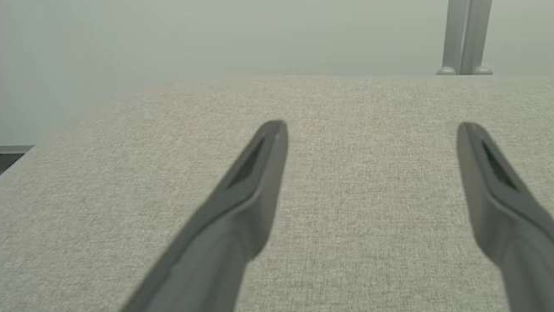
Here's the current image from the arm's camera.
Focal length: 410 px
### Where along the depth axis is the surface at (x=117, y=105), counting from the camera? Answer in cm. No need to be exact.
About 46 cm

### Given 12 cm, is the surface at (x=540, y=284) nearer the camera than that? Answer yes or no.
Yes

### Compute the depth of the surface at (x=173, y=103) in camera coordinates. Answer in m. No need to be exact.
About 0.44 m

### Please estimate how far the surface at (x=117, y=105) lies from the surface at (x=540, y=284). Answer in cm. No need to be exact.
About 46 cm

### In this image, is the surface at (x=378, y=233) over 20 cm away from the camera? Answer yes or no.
Yes

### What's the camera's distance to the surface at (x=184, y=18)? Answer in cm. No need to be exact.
About 75 cm

